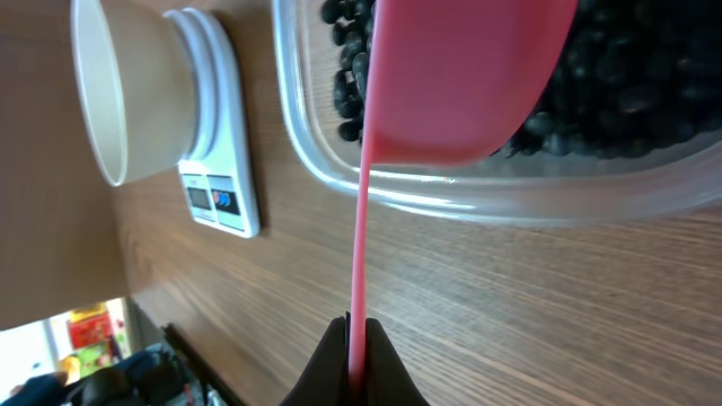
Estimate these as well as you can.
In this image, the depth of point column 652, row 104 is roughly 3.6 in.
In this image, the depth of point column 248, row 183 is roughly 13.4 in.
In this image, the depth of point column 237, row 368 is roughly 19.3 in.
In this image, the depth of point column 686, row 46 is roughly 3.5 in.
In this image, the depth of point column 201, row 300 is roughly 21.6 in.
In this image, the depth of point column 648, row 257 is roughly 5.4 in.
